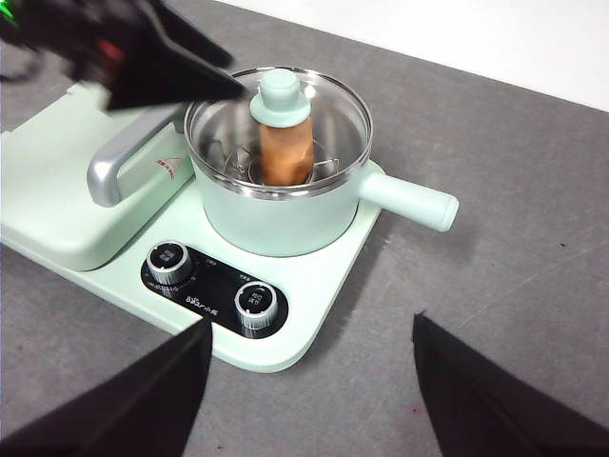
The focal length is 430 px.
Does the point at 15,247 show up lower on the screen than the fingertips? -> No
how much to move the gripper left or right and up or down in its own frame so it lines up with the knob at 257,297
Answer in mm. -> Left: 44mm; down: 102mm
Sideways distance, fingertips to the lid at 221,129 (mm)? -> Left: 83mm
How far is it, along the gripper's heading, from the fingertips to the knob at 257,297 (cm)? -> 19.1cm
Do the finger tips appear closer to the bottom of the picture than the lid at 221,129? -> Yes
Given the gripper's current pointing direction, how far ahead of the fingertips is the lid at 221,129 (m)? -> 0.291m
